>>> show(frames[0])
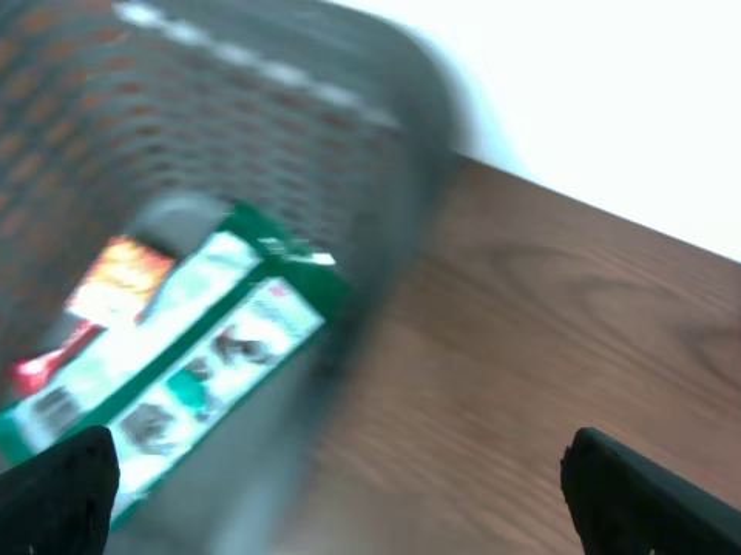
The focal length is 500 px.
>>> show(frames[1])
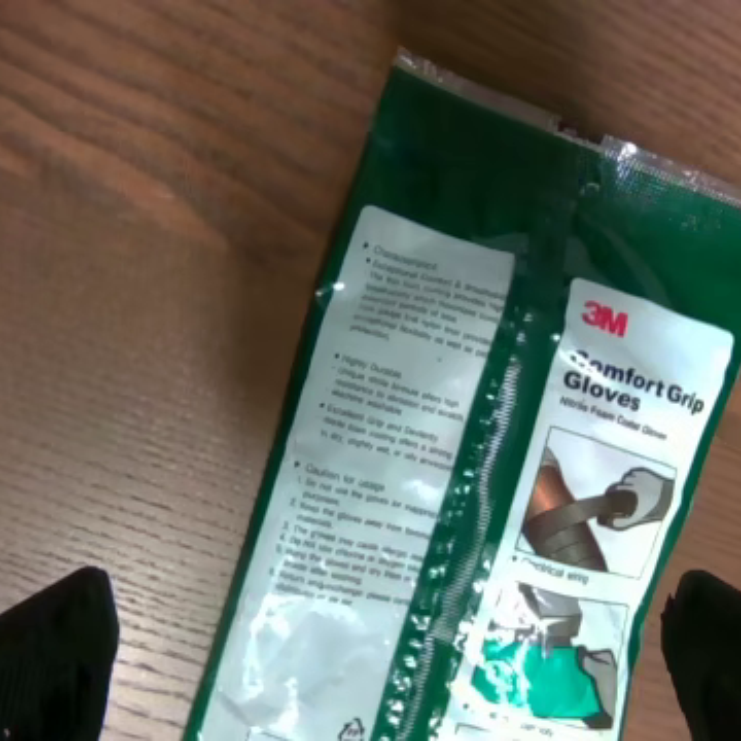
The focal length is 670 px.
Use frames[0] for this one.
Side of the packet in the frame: left.
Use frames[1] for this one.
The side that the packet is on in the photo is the right.
